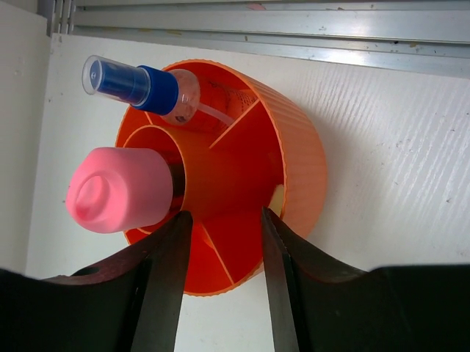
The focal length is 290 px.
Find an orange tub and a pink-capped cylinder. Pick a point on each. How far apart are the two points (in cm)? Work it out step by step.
Orange tub: pixel (272, 148), depth ≈ 22.0 cm
Pink-capped cylinder: pixel (121, 186), depth ≈ 13.0 cm
Offset across the image ≈ 8.3 cm
Depth offset = 22.0 − 13.0 = 9.0 cm
Distance = √(offset across the image² + depth offset²) = √(8.3² + 9.0²) = 12.2 cm
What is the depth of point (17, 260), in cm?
58.4
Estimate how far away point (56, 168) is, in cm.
48.6
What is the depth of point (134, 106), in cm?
14.6
